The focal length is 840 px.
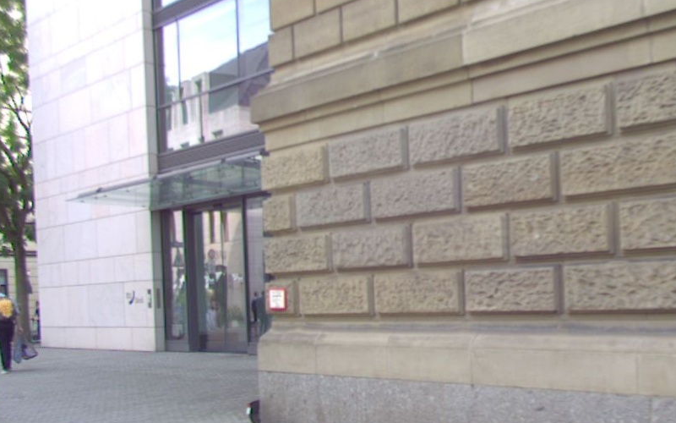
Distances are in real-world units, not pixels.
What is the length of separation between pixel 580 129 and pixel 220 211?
14.8 m

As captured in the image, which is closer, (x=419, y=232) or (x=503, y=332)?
(x=503, y=332)

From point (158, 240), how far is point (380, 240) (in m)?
14.9

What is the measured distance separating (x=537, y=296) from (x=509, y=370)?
0.56 m

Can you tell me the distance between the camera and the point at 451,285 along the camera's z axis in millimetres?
6450

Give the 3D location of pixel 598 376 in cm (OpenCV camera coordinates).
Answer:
(171, 104, 530)

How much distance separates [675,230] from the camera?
5.05 meters

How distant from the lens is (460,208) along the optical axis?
6.50 metres

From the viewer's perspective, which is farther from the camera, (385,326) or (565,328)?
(385,326)

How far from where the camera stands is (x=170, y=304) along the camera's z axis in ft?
69.9

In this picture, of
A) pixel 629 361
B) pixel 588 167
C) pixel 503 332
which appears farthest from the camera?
pixel 503 332

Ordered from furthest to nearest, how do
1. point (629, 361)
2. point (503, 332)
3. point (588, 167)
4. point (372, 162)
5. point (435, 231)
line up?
point (372, 162) > point (435, 231) > point (503, 332) > point (588, 167) > point (629, 361)

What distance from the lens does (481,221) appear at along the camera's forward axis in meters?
6.26

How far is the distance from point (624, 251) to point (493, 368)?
1302 millimetres

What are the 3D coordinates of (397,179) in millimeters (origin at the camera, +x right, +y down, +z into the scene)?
(499, -249, 6971)

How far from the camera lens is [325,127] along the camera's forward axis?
7780 mm

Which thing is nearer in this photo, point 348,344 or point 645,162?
point 645,162

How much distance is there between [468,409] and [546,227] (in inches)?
58.2

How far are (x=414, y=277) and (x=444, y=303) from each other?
38 centimetres

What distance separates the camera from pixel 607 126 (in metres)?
5.44

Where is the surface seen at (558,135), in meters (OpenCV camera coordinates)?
(1.53, -0.52, 5.78)

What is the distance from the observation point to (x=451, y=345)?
20.9ft

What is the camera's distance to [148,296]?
21.3 m
